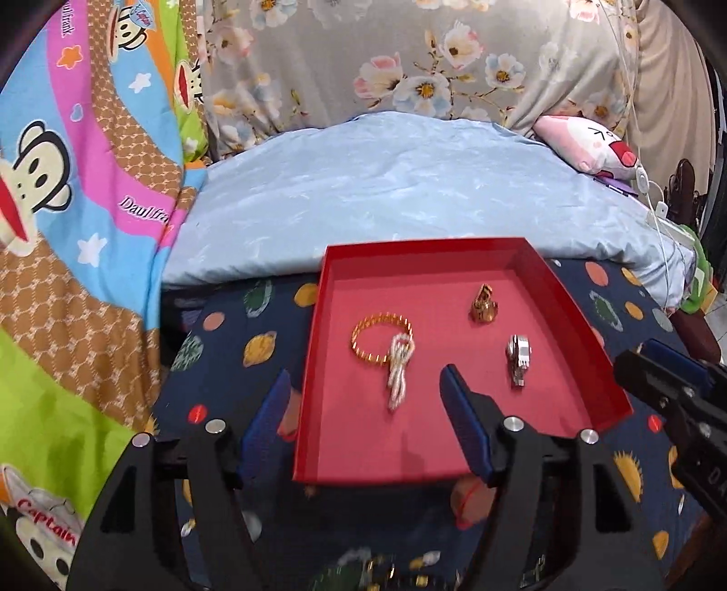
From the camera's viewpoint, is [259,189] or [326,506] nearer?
[326,506]

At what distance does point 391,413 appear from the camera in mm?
206

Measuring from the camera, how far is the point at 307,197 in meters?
0.445

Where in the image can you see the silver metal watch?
(518, 358)

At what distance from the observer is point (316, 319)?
228 millimetres

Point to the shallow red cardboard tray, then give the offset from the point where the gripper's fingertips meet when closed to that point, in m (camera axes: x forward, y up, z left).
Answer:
(554,303), offset (0.111, 0.027, -0.198)

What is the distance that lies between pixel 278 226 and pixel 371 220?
132 millimetres

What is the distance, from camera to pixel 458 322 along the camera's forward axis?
0.271 metres

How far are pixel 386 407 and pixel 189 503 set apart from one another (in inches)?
7.40

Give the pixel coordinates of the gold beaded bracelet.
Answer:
[363, 336]

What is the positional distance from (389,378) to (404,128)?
880mm

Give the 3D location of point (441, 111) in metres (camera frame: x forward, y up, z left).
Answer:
(0.861, 0.696, -0.295)

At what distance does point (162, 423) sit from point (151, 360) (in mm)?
108

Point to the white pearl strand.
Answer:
(399, 368)

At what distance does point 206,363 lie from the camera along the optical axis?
25.7 centimetres

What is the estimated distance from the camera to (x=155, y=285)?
0.309 meters

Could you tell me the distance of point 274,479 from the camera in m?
0.168

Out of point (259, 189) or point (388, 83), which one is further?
point (388, 83)

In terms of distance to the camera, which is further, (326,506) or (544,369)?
(544,369)

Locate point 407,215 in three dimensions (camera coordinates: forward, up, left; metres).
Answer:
(0.378, 0.113, -0.062)

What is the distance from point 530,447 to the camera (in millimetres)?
60

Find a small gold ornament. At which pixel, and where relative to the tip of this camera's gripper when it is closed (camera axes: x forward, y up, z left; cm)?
(484, 304), offset (13.4, 2.6, -12.3)

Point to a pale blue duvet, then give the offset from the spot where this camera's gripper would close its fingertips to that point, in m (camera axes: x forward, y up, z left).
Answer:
(409, 191), offset (0.309, 0.208, -0.077)
